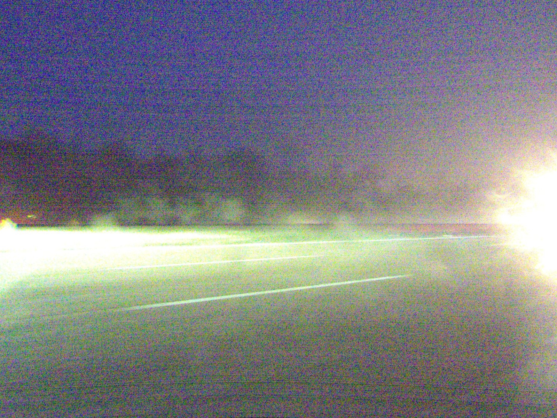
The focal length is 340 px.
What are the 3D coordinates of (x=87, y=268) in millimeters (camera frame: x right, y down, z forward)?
(-4589, 1361, 7983)

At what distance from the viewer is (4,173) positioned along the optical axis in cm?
2047

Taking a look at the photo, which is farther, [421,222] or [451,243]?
[421,222]

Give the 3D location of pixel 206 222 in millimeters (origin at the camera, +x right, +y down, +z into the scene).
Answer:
(-3794, 696, 17909)

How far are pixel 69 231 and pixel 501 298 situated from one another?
12.7 m

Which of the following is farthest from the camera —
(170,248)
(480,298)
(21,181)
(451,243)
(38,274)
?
(21,181)

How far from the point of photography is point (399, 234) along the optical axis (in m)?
21.5

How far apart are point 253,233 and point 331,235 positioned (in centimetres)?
481

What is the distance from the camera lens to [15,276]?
22.7 ft

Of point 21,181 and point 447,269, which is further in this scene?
point 21,181

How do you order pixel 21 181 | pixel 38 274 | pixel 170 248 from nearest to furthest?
pixel 38 274, pixel 170 248, pixel 21 181

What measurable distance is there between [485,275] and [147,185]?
38.9m

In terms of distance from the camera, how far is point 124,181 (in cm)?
3907

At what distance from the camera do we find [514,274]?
8.67 m

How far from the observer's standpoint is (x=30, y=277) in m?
6.92

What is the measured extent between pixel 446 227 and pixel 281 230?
1378 centimetres

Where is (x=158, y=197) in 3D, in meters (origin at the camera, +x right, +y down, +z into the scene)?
(-14.56, -1.36, 40.76)

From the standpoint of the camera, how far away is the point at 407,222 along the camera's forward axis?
2261 cm

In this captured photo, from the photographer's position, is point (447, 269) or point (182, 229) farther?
point (182, 229)

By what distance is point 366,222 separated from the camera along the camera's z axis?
67.1 feet

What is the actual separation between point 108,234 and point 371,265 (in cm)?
949

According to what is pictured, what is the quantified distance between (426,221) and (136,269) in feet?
68.0

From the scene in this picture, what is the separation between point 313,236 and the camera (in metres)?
17.8
